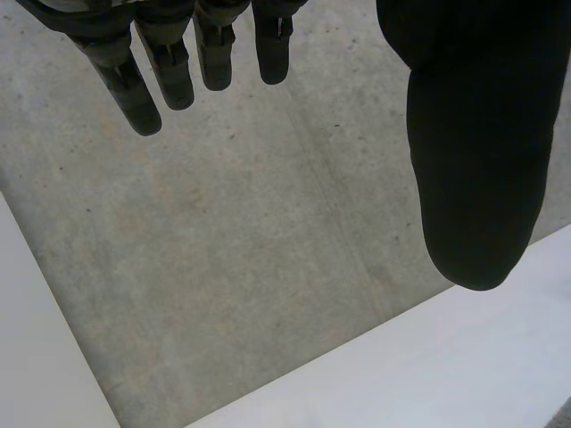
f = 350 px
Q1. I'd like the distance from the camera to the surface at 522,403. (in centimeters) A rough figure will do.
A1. 41 cm.

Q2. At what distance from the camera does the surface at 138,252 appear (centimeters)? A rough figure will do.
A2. 68 cm.

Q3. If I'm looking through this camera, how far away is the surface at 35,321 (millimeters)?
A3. 584 mm.

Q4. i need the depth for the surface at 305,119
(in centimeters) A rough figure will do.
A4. 72 cm.

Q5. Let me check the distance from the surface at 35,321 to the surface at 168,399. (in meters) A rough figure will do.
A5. 0.29 m.

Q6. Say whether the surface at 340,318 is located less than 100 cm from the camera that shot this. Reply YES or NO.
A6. YES.

